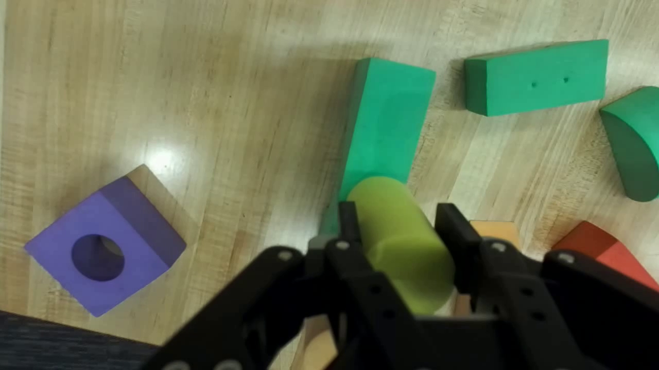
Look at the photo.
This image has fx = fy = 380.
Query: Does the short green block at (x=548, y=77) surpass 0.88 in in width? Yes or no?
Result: Yes.
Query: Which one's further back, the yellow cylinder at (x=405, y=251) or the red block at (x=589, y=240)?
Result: The red block.
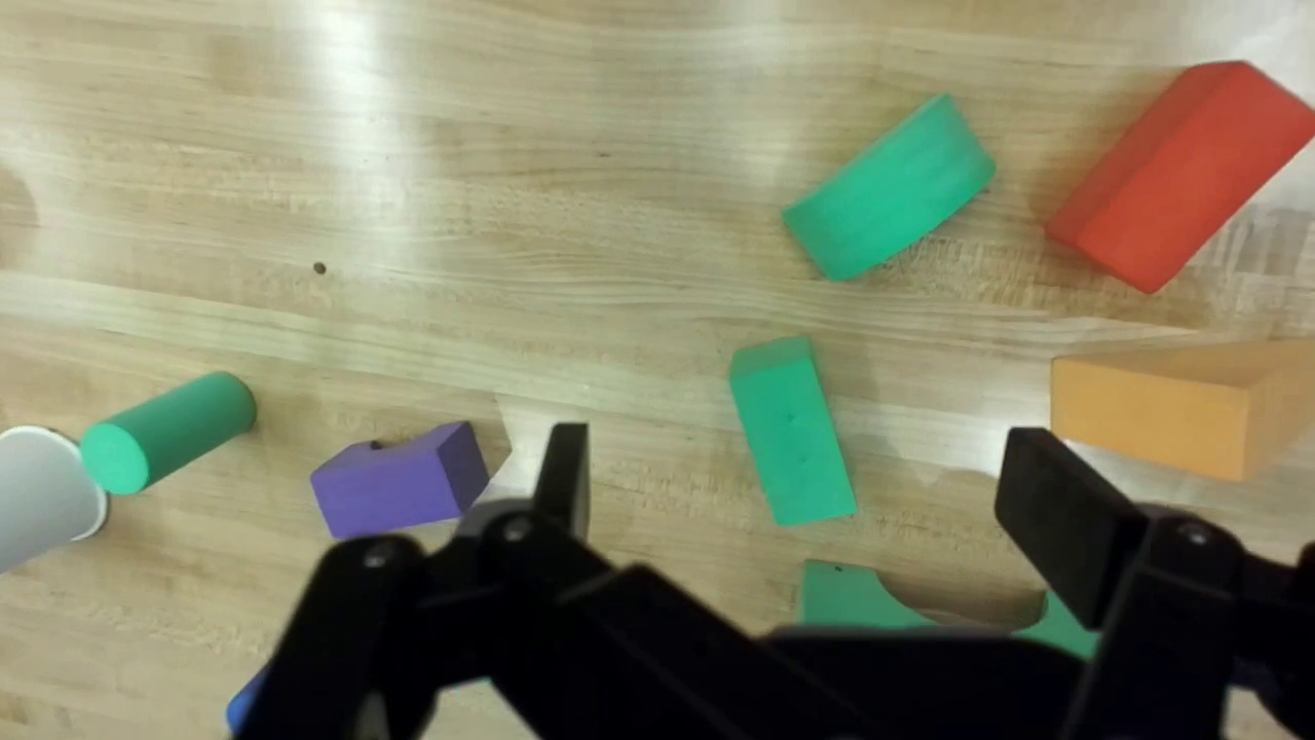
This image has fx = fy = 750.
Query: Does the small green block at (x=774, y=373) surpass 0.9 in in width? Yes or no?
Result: Yes.
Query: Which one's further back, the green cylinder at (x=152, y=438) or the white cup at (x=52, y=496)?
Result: The white cup.
